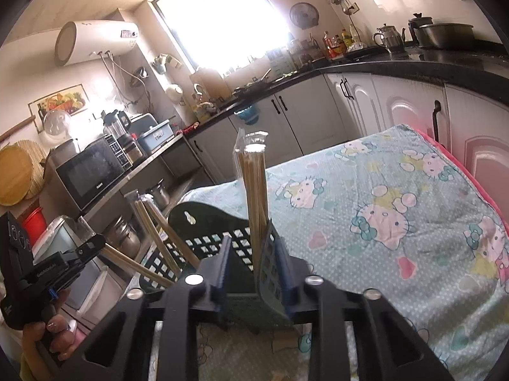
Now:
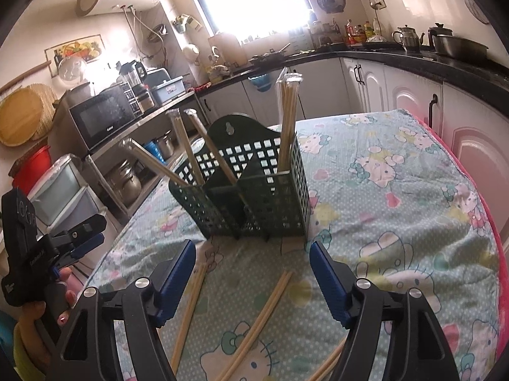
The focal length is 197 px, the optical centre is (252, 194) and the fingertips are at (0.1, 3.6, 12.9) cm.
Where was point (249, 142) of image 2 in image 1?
[217, 232]
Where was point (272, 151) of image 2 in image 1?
[246, 241]
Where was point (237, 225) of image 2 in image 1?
[222, 320]
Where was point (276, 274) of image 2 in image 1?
[268, 374]
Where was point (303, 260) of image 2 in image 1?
[297, 361]
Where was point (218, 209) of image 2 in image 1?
[196, 309]
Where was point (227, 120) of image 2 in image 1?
[184, 209]
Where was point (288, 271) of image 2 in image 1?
[278, 376]
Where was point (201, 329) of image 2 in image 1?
out of view
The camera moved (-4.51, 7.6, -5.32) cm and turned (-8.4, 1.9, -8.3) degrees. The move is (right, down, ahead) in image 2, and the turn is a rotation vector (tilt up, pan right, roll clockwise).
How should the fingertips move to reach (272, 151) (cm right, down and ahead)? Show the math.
Match in image 1: (246, 241)
Lens distortion: small
Without the rotation = (246, 241) rotated by (8.4, -1.9, 8.3) degrees = (235, 210)
Disparity in y = 210 - 151 = 59 px
Pixels from centre = 210 - 194 = 16 px
Depth = (focal length * move down - pixels from centre * move ahead) / disparity = (197 * 7.6 - 16 * (-5.32)) / 59 = (1497.2 - (-85.12)) / 59 = 1582.32 / 59 = 26.8 cm
Right of the camera ≈ 2.8 cm
Down from the camera ≈ -6.1 cm
Offset = (right, down, depth) - fingertips = (2.8, -6.1, 26.8) - (0.1, 3.6, 12.9) = (2.7, -9.7, 13.9) cm
Is that point where the fingertips would close? no
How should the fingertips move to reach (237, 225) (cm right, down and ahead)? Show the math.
Match in image 1: (222, 320)
Lens distortion: too large to triangulate
Depth by eye ≈ 28.5 cm
Right of the camera = (x - centre x) * depth / focal length = (237 - 252) * 28.5 / 197 = -2.2 cm
Down from the camera = (y - centre y) * depth / focal length = (225 - 194) * 28.5 / 197 = 4.5 cm
Offset = (right, down, depth) - fingertips = (-2.2, 4.5, 28.5) - (0.1, 3.6, 12.9) = (-2.3, 0.9, 15.6) cm
Is that point where the fingertips would close? no
